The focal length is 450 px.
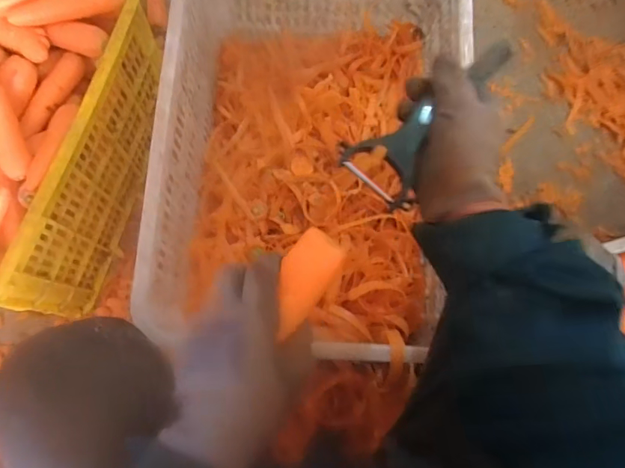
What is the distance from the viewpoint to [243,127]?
840 millimetres

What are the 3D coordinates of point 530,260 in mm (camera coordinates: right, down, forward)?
(143, 18, 306)

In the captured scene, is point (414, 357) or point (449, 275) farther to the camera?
point (414, 357)

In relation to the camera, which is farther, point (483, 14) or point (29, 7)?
point (483, 14)

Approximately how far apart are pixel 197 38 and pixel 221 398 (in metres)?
0.639

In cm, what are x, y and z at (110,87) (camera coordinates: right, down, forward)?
(-30.8, -22.3, 66.8)

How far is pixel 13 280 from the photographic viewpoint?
589 millimetres

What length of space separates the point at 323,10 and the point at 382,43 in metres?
0.129

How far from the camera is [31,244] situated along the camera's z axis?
595mm

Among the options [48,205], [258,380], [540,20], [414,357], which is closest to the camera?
[258,380]

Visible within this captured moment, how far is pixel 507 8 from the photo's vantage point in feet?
3.519

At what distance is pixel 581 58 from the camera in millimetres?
1050

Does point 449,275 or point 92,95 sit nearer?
point 449,275

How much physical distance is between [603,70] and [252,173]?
2.789 feet

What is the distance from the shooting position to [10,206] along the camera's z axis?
0.615 meters

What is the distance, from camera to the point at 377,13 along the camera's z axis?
854 mm

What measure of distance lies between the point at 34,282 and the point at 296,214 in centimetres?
41.5

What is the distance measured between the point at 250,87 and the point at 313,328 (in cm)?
50.2

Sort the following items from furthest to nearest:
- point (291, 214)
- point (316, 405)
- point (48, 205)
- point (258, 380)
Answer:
point (291, 214)
point (316, 405)
point (48, 205)
point (258, 380)

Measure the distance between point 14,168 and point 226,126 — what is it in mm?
391

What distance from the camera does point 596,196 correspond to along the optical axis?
98.8 cm

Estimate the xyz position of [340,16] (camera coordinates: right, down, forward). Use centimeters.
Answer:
(5.3, -42.0, 86.8)

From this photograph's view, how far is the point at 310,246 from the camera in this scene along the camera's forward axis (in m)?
0.316
